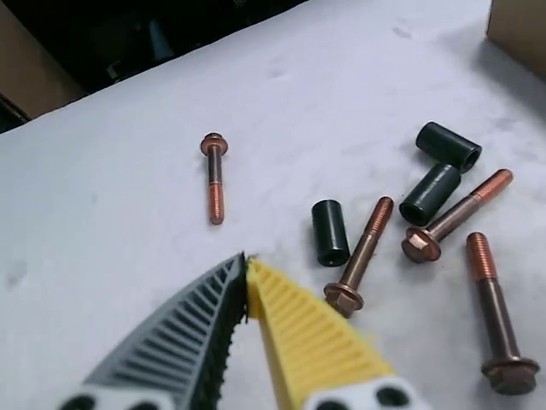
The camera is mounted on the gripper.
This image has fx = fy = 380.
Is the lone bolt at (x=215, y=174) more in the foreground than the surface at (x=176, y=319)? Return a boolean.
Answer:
False
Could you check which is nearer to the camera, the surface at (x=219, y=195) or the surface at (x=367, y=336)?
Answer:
The surface at (x=367, y=336).
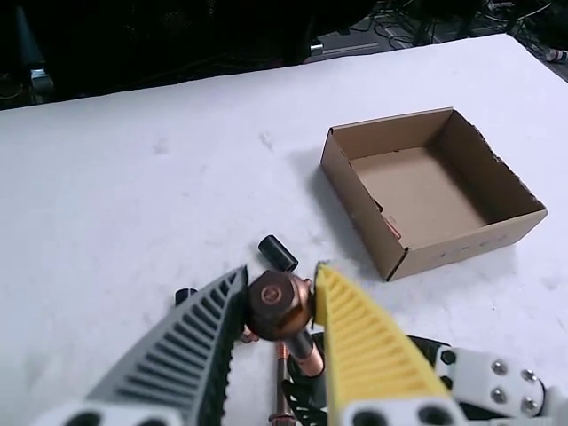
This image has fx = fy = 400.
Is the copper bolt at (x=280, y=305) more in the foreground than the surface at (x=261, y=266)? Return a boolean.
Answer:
True
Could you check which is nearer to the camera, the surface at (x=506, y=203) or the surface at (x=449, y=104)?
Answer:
The surface at (x=506, y=203).
